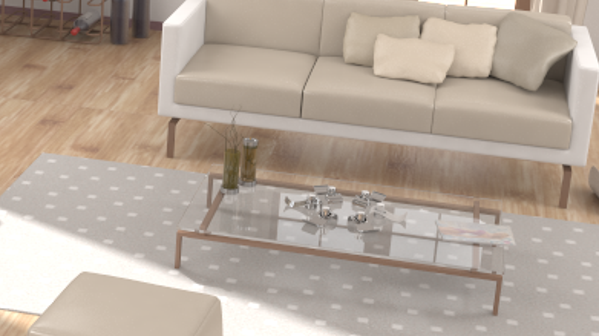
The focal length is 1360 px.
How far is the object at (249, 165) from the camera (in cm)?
543.1
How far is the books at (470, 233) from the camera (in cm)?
506.0
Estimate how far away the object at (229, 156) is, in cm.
531.6
